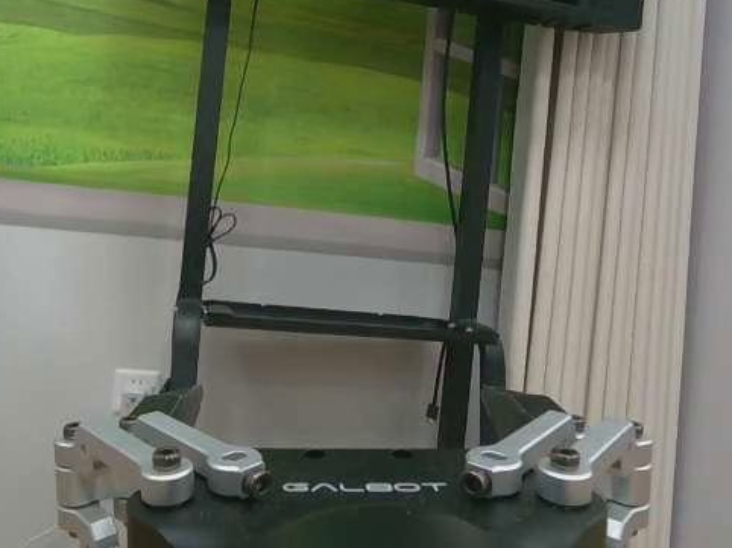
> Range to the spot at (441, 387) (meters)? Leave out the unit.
1.178
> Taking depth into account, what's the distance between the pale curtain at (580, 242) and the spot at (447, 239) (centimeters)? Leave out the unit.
25.5
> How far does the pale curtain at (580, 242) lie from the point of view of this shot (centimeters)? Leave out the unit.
116.4
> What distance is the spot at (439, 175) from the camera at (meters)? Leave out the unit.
1.236
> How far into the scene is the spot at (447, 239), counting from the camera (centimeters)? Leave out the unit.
124.8
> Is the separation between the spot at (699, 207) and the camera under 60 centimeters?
No.
